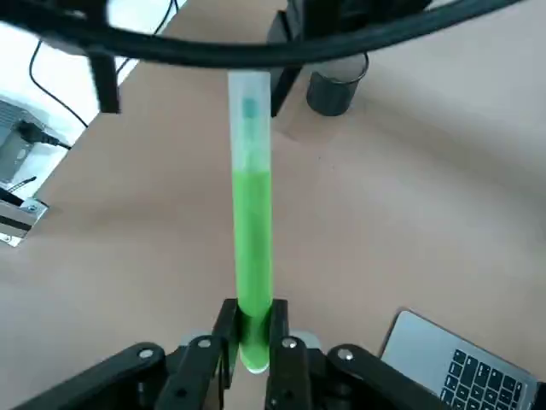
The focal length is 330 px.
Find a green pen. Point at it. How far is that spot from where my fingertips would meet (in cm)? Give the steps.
Where the fingertips would meet: pixel (256, 317), depth ≈ 15.6 cm
Green pen: pixel (252, 239), depth ≈ 12.7 cm
Ahead = object depth - fingertip depth = 12.7 - 15.6 = -2.9 cm
Right of the fingertips ≈ 0.0 cm
Down from the fingertips ≈ -3.9 cm
Straight-line distance = sqrt(ahead^2 + right^2 + down^2) = sqrt((-2.9)^2 + 0.0^2 + (-3.9)^2) = 4.9 cm
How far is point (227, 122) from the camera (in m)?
0.58
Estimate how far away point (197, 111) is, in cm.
58.9
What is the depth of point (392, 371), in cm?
9.5
